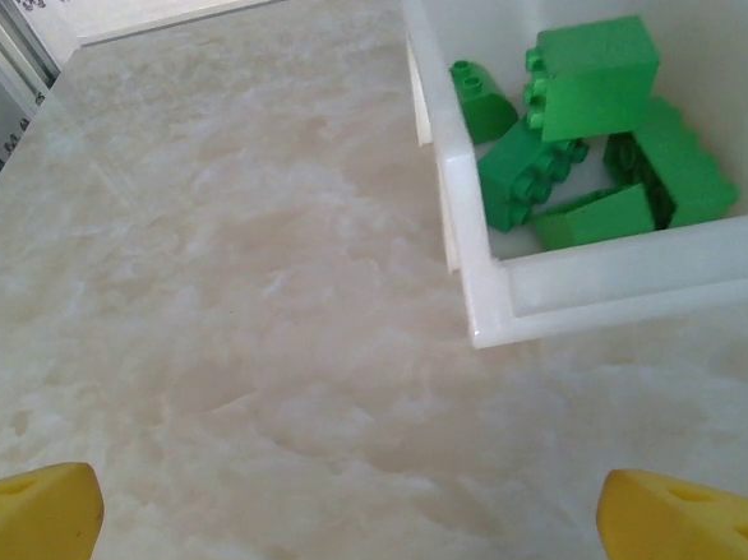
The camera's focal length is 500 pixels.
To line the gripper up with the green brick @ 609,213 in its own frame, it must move 2 cm up.
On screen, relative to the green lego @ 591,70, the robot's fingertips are lower.
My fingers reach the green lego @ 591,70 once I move 9 cm to the right, 7 cm up and 14 cm forward.
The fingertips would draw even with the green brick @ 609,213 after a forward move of 12 cm.
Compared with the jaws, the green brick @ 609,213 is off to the right.
